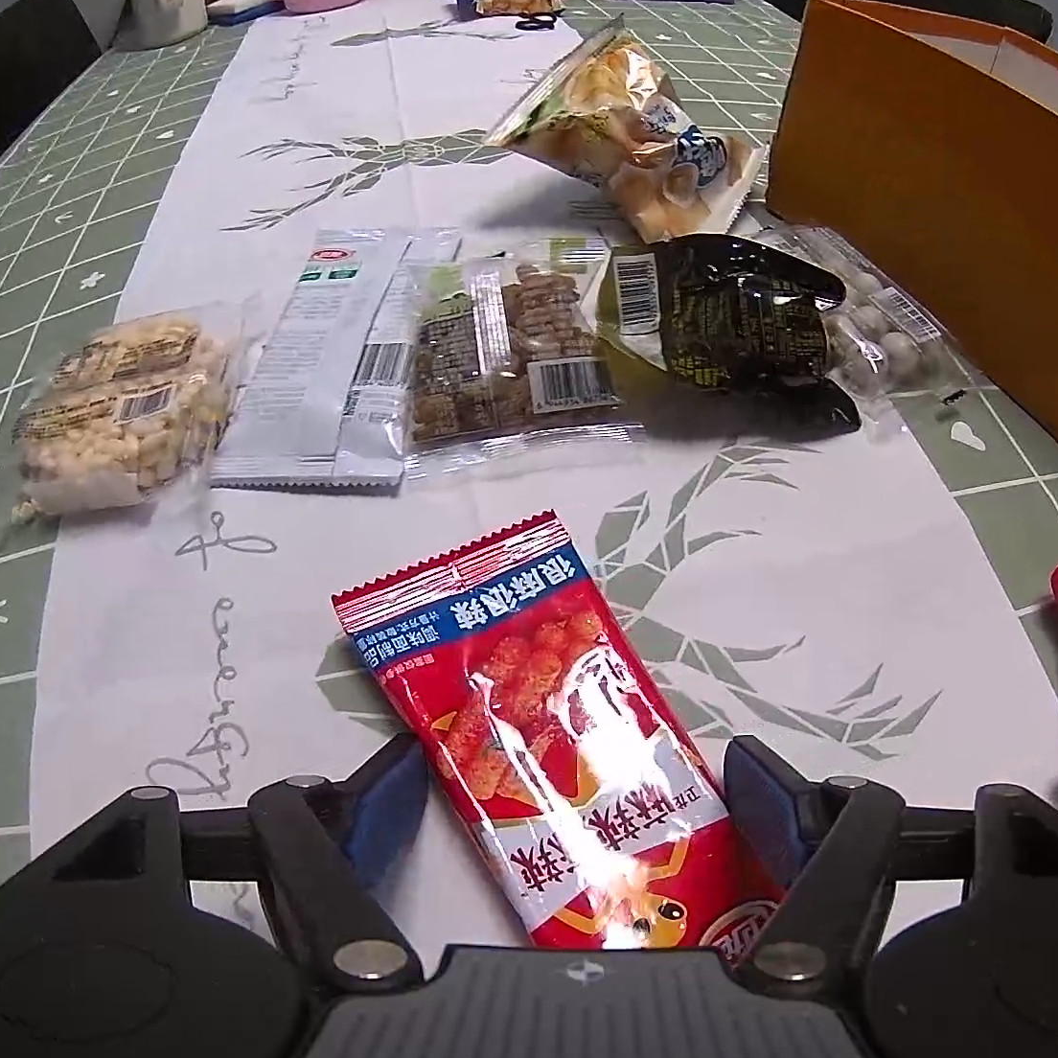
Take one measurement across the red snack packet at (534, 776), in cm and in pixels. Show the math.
Real span ≈ 5.3 cm
Endpoints: (462, 820), (664, 698)
Span in the image = √((664 - 462)² + (820 - 698)²) = 236 px
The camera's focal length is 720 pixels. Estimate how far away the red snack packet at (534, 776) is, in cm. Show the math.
Depth = focal length · real span / span in the image = 720 · 5.3 / 236 = 16.2 cm
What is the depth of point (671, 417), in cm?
22.3
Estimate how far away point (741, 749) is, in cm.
13.7
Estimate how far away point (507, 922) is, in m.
0.14
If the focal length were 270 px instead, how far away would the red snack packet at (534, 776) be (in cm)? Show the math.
Depth = focal length · real span / span in the image = 270 · 5.3 / 236 = 6.1 cm
